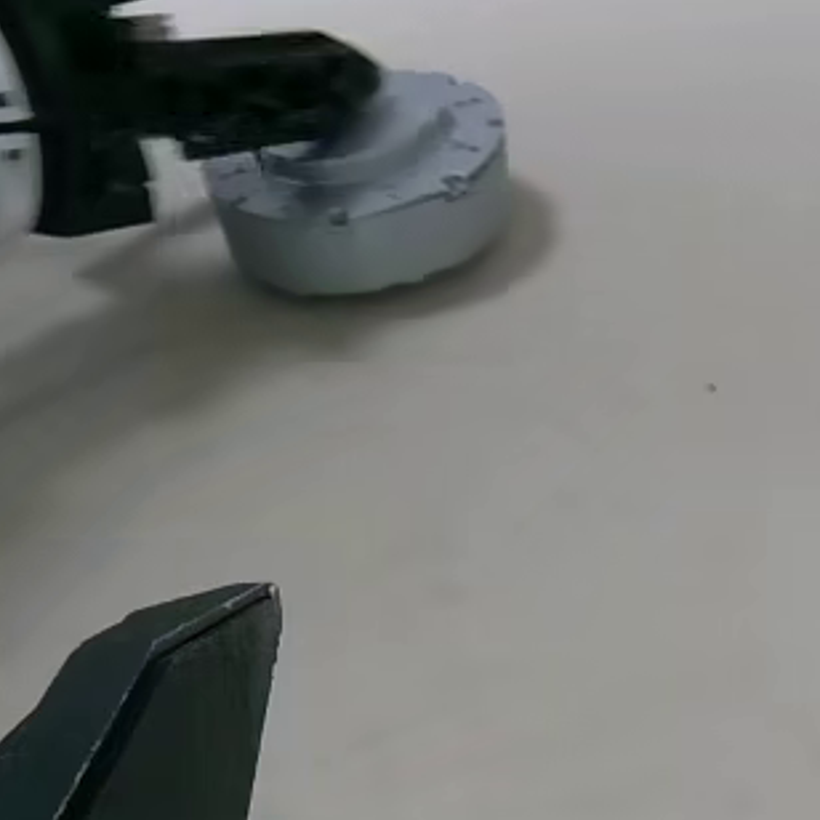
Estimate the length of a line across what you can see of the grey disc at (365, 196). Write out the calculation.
True size: about 9.0 cm
Edges: (238, 262), (503, 126)
Size in the image = sqrt((503 - 238)^2 + (262 - 126)^2) = 298 px
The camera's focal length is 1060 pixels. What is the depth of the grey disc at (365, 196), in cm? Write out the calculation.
Depth = focal length * true size / size in the image = 1060 * 9.0 / 298 = 32.0 cm
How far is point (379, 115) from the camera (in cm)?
31.8
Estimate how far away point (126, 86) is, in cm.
27.3
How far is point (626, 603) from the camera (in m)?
0.237
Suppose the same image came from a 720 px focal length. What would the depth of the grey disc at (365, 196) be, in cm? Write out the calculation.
Depth = focal length * true size / size in the image = 720 * 9.0 / 298 = 21.7 cm
